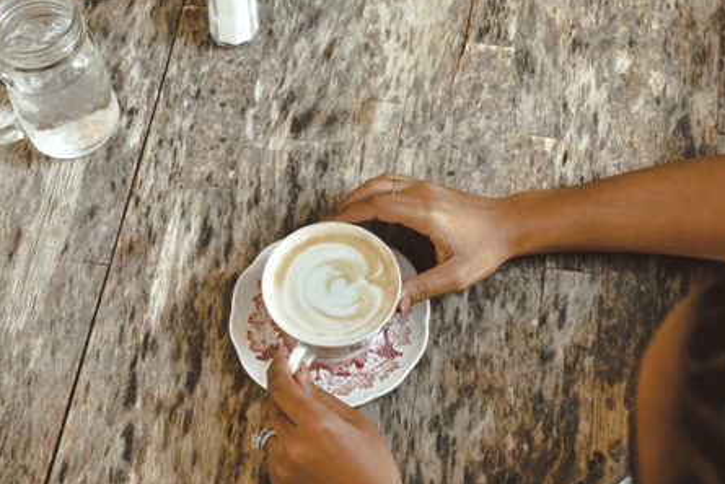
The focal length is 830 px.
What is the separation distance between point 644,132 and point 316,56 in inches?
16.4

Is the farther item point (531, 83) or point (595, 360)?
point (531, 83)

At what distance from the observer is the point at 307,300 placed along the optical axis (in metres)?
0.88

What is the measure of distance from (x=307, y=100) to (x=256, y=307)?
0.93 ft

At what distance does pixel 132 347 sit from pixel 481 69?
0.55m

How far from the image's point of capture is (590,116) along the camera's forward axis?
1039 millimetres

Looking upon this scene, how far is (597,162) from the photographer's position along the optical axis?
3.33 ft

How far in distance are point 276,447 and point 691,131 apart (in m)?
0.63

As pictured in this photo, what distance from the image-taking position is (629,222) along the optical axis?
928mm

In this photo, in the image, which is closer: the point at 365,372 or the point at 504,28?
the point at 365,372

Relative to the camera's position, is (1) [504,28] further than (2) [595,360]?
Yes

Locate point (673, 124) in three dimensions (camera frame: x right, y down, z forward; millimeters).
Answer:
(379, -143, 1040)

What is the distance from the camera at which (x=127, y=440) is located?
2.74 ft

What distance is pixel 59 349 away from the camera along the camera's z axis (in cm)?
87

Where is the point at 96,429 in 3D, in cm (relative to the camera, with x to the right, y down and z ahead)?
(-27, 19, 84)

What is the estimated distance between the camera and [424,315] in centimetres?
90

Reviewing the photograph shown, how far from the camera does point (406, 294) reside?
89 cm

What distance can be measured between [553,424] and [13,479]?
0.55 m

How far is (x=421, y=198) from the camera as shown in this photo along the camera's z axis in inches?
36.6

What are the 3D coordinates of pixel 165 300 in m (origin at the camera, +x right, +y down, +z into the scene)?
(-0.22, 0.06, 0.91)

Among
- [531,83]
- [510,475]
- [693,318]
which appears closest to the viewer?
[693,318]

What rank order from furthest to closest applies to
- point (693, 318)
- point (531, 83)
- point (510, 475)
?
1. point (531, 83)
2. point (510, 475)
3. point (693, 318)

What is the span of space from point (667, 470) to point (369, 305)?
0.37 meters
